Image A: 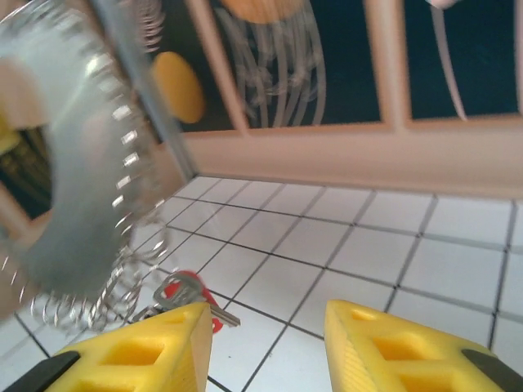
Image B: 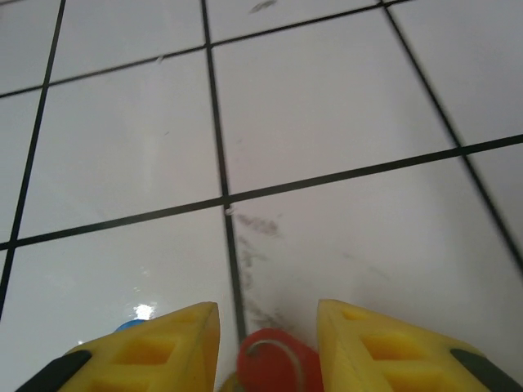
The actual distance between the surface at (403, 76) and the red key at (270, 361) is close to 13.8 centimeters.
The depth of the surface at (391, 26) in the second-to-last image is 45.2 centimeters.
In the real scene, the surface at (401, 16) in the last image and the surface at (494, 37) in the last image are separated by 4.5 centimeters, point to point.
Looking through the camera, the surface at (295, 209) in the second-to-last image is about 60.8 centimeters away.
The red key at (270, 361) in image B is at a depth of 10.7 centimeters.
